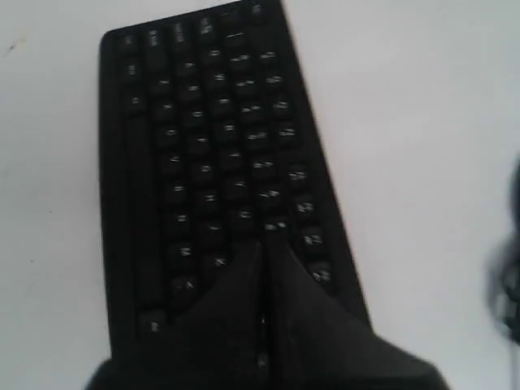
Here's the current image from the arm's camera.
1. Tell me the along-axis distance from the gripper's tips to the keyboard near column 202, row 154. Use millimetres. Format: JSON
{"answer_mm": 140}
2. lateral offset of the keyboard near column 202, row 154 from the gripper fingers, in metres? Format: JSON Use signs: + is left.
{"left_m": 0.036}
